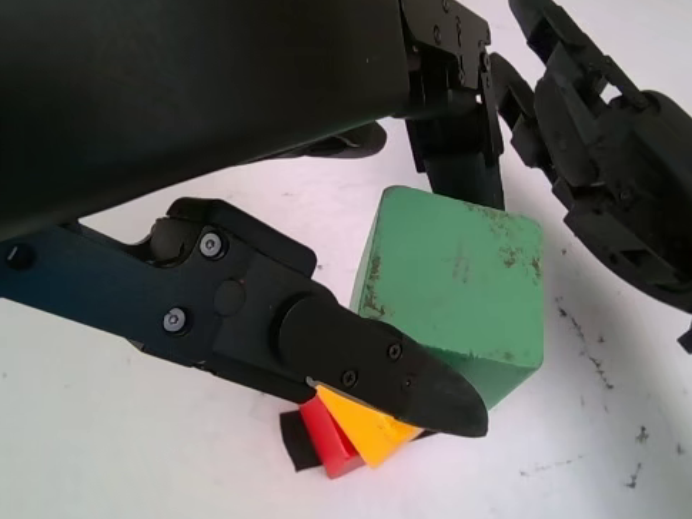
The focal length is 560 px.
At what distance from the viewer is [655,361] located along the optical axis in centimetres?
35.0

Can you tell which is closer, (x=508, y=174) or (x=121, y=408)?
(x=121, y=408)

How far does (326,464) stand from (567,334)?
6.82 inches

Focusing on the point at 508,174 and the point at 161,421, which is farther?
the point at 508,174

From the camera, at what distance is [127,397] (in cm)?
27.2

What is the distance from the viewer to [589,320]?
1.163 feet

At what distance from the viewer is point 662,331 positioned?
36.4 cm

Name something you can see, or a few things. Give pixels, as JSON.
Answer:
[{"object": "green block", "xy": [454, 284]}]

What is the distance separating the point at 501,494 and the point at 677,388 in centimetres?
14.4

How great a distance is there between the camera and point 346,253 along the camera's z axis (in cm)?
32.7

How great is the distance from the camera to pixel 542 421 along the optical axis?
0.312 metres

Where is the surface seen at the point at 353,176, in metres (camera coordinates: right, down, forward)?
(0.005, -0.053, 0.352)

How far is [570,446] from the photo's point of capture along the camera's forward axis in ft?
1.010

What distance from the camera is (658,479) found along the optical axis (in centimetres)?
31.1

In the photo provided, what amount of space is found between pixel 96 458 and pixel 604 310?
0.304 metres

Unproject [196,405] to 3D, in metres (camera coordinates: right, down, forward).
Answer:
(-0.072, 0.070, 0.276)

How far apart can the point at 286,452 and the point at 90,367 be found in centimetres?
10.3
